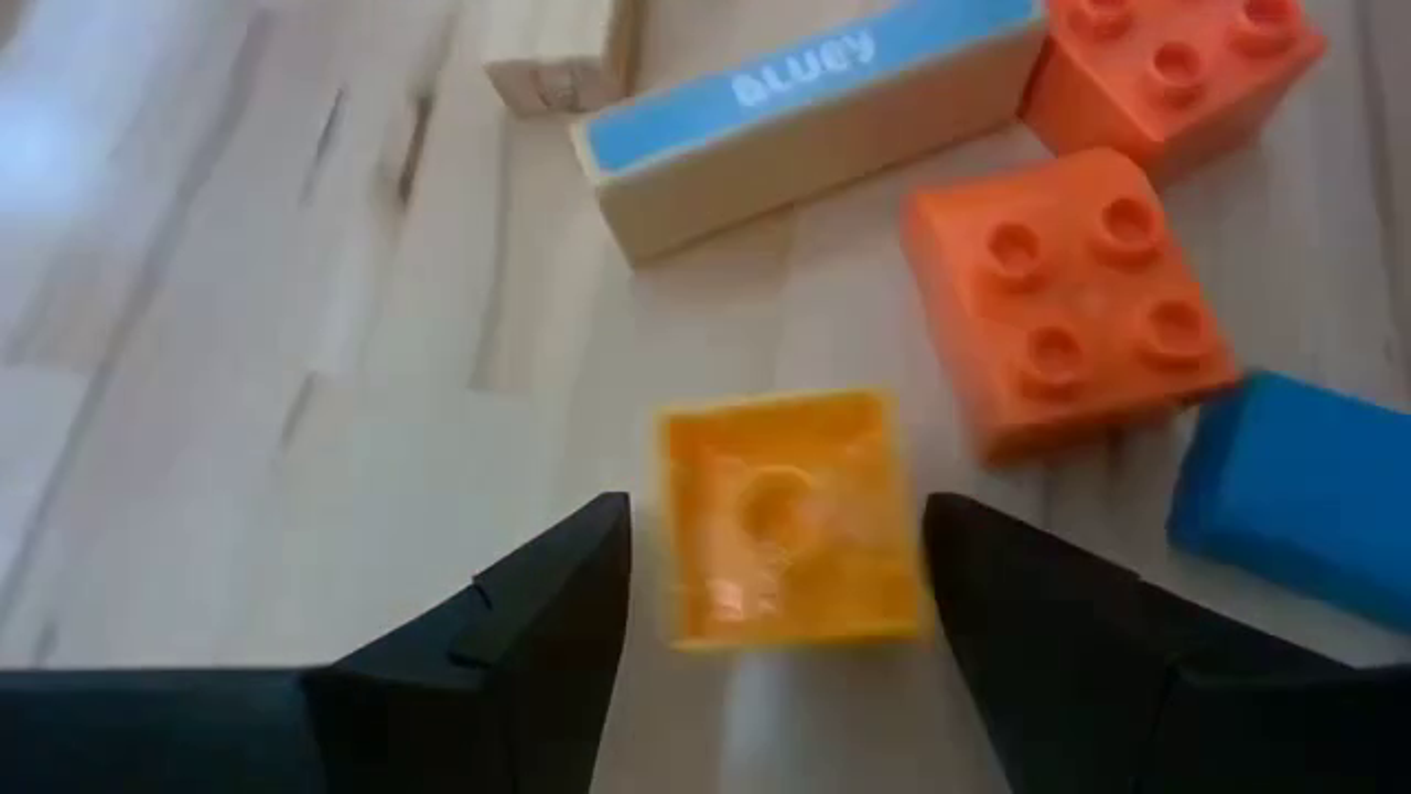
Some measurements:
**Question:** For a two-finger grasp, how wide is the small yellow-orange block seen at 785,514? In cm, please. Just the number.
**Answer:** 3.0

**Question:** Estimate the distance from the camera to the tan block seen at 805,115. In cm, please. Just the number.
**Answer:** 11.0

